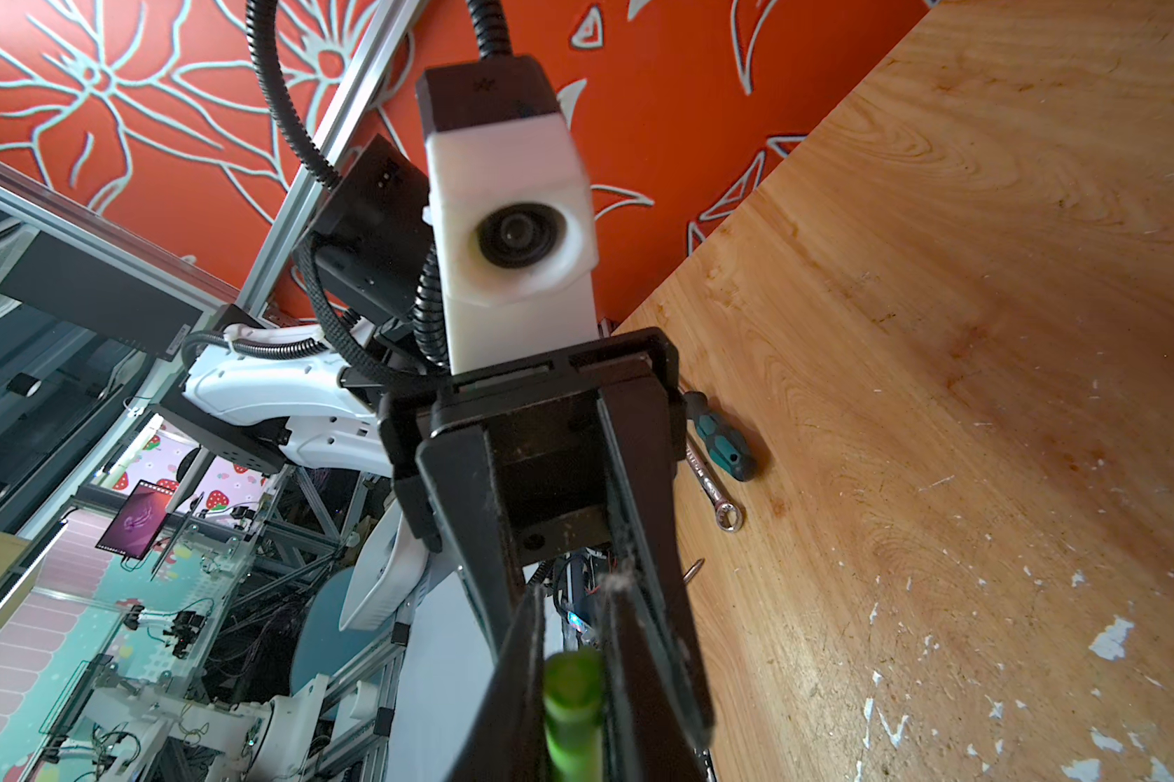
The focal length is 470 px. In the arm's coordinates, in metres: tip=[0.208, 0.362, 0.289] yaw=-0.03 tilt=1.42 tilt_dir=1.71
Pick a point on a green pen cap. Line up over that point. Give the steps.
Green pen cap: pixel (573, 699)
Going straight down, the gripper lands at: (664, 653)
Gap right in the picture ≈ 0.009 m (measured parallel to the ground, though from here the point appears left of the landing spot)
Gap up in the picture ≈ -0.016 m
Picture right, in the arm's axes = (cos(yaw), sin(yaw)) = (cos(-0.03), sin(-0.03)) = (1.000, -0.030)
Picture up, in the arm's axes = (-sin(yaw), cos(yaw)) = (0.030, 1.000)
Move = gap right × picture right + gap up × picture up = 0.009 × (1.000, -0.030) + (-0.016) × (0.030, 1.000) = (0.009, -0.016) m
Goal = tip + move = (0.208, 0.362) + (0.009, -0.016) = (0.217, 0.346) m
Distance to move = √(0.009² + (-0.016)²) = 0.018 m
Already lined up (within 0.02 m)? 0.018 < 0.02, so yes
